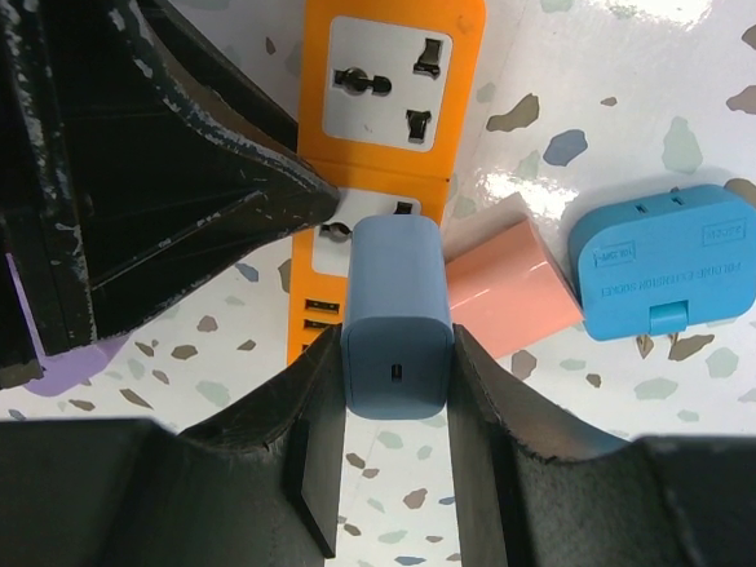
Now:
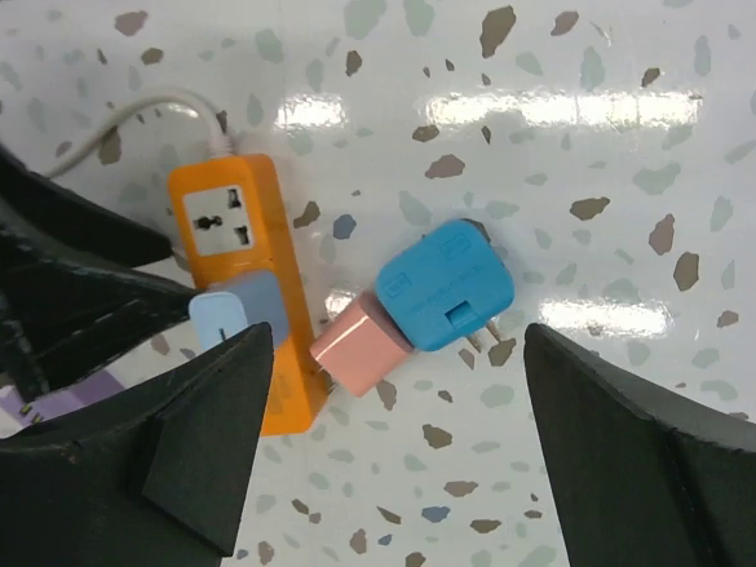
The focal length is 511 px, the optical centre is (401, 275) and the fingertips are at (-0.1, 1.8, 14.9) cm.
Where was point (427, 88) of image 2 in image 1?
out of view
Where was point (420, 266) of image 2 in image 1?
[660, 242]
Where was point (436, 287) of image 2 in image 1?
[662, 273]
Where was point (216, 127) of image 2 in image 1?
out of view
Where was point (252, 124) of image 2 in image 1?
out of view
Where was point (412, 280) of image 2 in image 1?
[638, 255]
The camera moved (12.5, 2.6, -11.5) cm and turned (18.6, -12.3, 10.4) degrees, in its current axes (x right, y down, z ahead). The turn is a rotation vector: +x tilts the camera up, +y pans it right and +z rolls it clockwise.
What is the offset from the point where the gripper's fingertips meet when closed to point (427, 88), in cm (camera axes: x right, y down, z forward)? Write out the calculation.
Same point in image 1: out of view, so can't triangulate
Estimated depth ≈ 26.0 cm
Right of the camera = (x - centre x) * depth / focal length = (427 - 401) * 26.0 / 511 = 1.3 cm
Down from the camera = (y - centre y) * depth / focal length = (88 - 275) * 26.0 / 511 = -9.5 cm
From the fingertips = (right, down, depth) - fingertips = (1.3, -9.5, 26.0) - (-0.1, 1.8, 14.9) = (1.4, -11.3, 11.1) cm
Between the fingers? no
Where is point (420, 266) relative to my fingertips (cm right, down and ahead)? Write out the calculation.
Same point in image 1: (660, 242)
Lens distortion: small
With the camera's turn undone = (660, 242) rotated by (-18.6, 12.3, -10.4) degrees = (828, 352)
Parallax in x = 828 - 420 = 408 px
Pixels from centre = 828 - 401 = 427 px
Depth = (focal length * move right - pixels from centre * move ahead) / parallax = (511 * 12.5 - 427 * (-11.5)) / 408 = (6387.5 - (-4910.5)) / 408 = 11298 / 408 = 27.7 cm
Right of the camera = (x - centre x) * depth / focal length = (420 - 401) * 27.7 / 511 = 1.0 cm
Down from the camera = (y - centre y) * depth / focal length = (266 - 275) * 27.7 / 511 = -0.5 cm
From the fingertips = (right, down, depth) - fingertips = (1.0, -0.5, 27.7) - (-0.1, 1.8, 14.9) = (1.1, -2.3, 12.8) cm
Between the fingers? no
